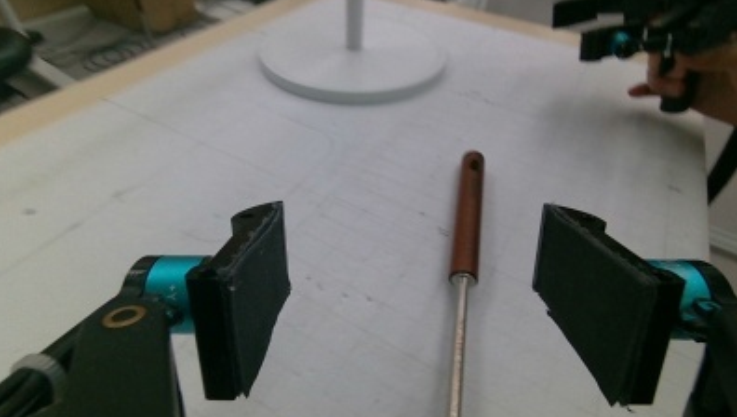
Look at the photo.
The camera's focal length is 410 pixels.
pixel column 603, row 313 depth from viewpoint = 7.8 cm.
pixel column 425, row 112 depth from viewpoint = 38.3 cm.
pixel column 542, row 416 depth from viewpoint = 19.4 cm.
